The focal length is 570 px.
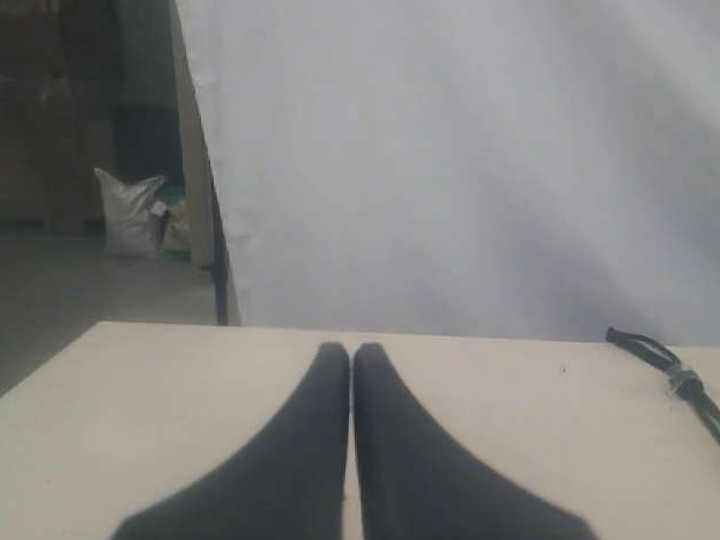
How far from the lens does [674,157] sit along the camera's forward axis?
2.683 ft

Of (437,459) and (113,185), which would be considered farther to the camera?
(113,185)

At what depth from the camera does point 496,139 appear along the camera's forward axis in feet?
2.76

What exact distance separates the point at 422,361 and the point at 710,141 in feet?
1.74

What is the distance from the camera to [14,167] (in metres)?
2.92

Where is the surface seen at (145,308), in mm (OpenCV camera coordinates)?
(-827, 146, 2206)

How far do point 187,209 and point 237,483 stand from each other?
7.939ft

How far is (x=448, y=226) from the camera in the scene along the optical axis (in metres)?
0.89

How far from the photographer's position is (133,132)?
2.84m

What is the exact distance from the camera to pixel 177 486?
43.5 centimetres

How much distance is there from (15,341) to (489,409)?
1.86 m

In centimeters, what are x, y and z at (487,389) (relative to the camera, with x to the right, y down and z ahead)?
(12.9, 12.0, 58.7)

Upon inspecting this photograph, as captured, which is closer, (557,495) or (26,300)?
(557,495)

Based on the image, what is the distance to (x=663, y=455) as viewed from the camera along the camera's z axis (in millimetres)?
490

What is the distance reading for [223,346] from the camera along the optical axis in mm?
678

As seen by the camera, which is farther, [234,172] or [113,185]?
[113,185]

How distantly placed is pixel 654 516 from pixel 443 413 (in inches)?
7.21

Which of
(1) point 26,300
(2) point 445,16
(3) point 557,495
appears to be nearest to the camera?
(3) point 557,495

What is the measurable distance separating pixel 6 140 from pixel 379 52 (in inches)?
108.93

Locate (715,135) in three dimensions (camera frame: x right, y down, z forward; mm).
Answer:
(498, -188, 799)

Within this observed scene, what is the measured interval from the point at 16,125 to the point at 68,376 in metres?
2.80

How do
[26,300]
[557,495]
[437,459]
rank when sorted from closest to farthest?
[437,459], [557,495], [26,300]

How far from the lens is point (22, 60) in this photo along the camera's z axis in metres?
2.74
